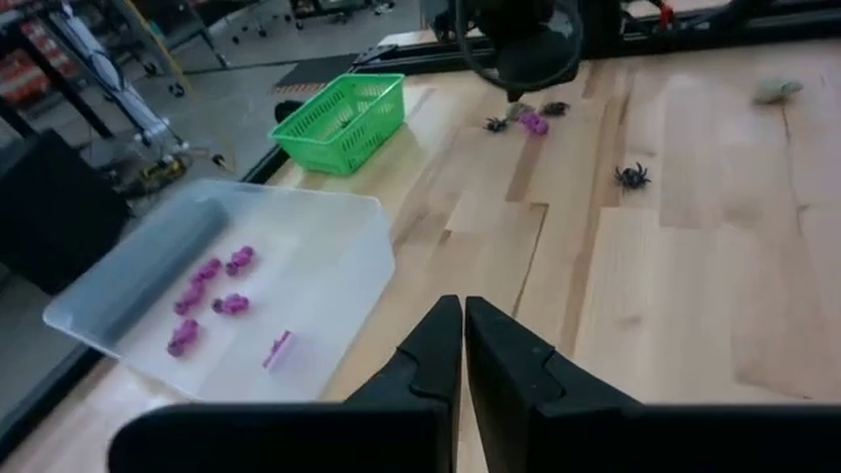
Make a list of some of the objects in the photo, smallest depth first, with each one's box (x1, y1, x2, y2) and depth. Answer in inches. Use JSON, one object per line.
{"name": "clear plastic bin", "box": [43, 180, 394, 402], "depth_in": 14.1}
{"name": "purple toy", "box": [167, 318, 200, 357], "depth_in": 14.6}
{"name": "black toy spider", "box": [614, 163, 650, 189], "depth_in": 14.6}
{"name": "purple toy", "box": [212, 293, 250, 315], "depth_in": 15.0}
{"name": "purple toy", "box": [181, 284, 205, 306], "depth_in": 16.0}
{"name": "purple toy", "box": [225, 246, 255, 276], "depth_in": 16.8}
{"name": "black toy spider", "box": [541, 101, 569, 117], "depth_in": 18.9}
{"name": "black toy spider", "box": [485, 118, 507, 133], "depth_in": 19.3}
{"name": "green plastic basket", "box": [269, 74, 405, 175], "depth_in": 23.0}

